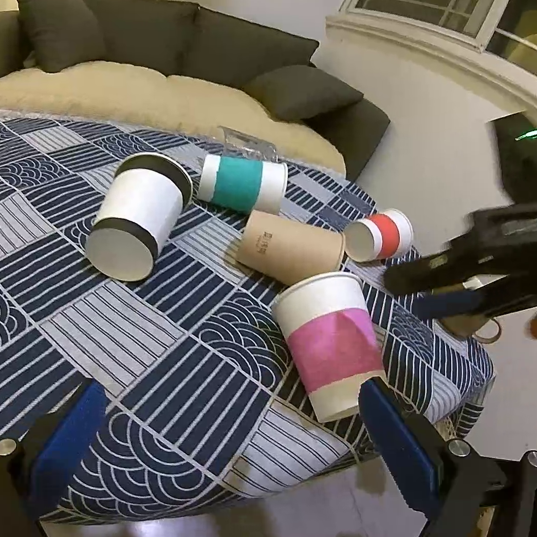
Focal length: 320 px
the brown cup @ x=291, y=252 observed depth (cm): 26.5
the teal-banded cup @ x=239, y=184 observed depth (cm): 32.4
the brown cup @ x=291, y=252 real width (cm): 5.5
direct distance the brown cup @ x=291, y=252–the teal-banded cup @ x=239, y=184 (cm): 10.8
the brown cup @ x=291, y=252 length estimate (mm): 87
